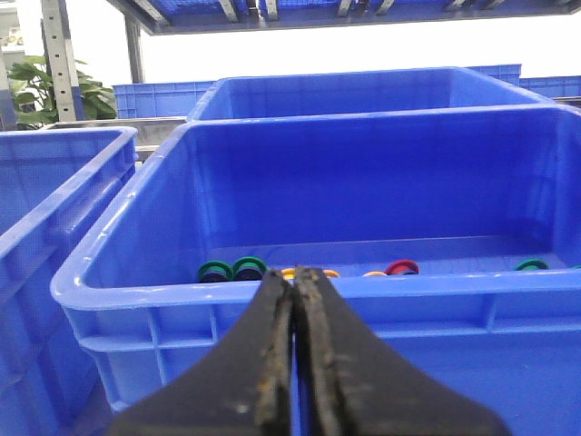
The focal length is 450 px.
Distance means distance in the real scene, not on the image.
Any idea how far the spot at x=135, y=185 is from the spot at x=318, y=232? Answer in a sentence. The spot at x=135, y=185 and the spot at x=318, y=232 sit about 26 cm from each other.
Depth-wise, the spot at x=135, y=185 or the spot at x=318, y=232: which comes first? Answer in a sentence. When the spot at x=135, y=185 and the spot at x=318, y=232 are compared by distance to the camera, the closer is the spot at x=135, y=185.
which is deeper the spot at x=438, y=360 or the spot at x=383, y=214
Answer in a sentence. Comparing the spot at x=438, y=360 with the spot at x=383, y=214, the object at greater depth is the spot at x=383, y=214.
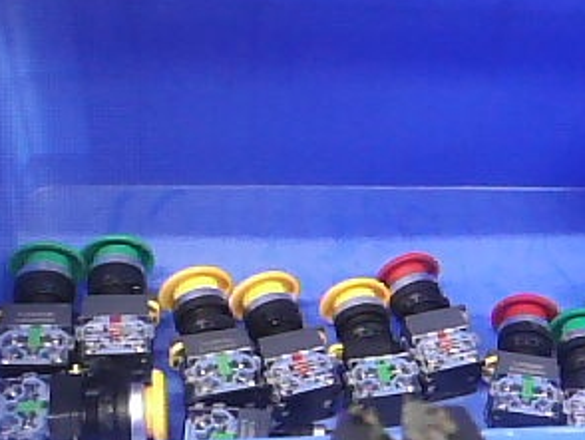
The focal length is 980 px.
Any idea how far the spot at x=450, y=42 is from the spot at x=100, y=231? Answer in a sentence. The spot at x=450, y=42 and the spot at x=100, y=231 sit about 22 cm from each other.
